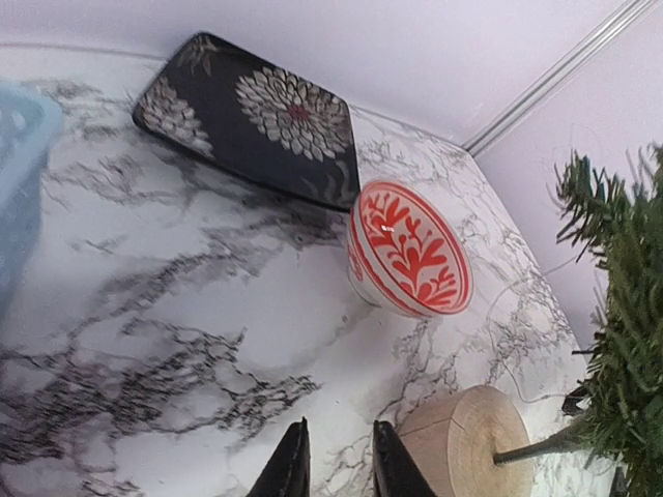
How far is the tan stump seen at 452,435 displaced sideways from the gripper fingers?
right: 6.5 cm
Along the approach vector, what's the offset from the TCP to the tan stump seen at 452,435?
about 5.6 cm
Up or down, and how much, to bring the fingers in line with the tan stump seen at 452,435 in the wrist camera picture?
down: 8.2 cm
